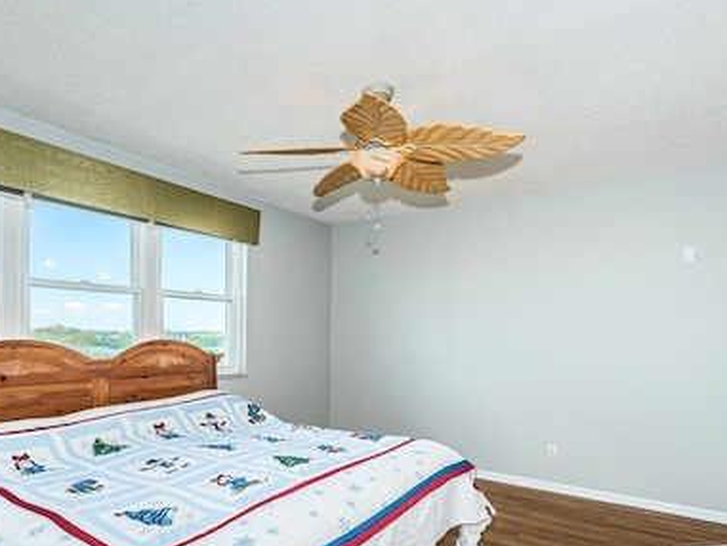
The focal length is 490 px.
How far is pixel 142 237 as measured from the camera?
3520mm

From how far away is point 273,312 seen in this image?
456 centimetres

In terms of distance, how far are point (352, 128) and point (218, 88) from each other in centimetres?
89

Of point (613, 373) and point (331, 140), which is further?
point (613, 373)

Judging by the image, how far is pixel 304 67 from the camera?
90.7 inches

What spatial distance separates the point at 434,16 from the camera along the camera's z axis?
77.1 inches

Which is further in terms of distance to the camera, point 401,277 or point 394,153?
point 401,277

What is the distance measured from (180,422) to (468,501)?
5.83 feet

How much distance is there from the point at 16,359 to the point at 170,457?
3.54ft

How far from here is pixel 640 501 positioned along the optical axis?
3.66m

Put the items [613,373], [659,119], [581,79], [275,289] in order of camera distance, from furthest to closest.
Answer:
[275,289]
[613,373]
[659,119]
[581,79]

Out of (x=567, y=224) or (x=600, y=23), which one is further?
(x=567, y=224)

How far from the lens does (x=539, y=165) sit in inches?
143

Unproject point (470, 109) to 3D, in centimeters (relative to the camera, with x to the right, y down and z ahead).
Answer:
(55, -84, 272)

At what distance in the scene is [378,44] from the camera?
2.13m

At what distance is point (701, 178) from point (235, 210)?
3.54 m

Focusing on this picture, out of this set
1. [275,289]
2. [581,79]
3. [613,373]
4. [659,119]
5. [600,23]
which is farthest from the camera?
[275,289]

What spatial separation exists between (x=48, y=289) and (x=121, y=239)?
0.64 meters

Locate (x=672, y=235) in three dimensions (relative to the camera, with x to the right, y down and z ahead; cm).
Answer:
(228, -25, 380)

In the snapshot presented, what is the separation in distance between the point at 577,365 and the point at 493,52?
9.00 feet

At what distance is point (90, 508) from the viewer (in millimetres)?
1621

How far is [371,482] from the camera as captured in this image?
206 centimetres

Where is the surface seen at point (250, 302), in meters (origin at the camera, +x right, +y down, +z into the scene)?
(-1.02, 0.28, 4.32)
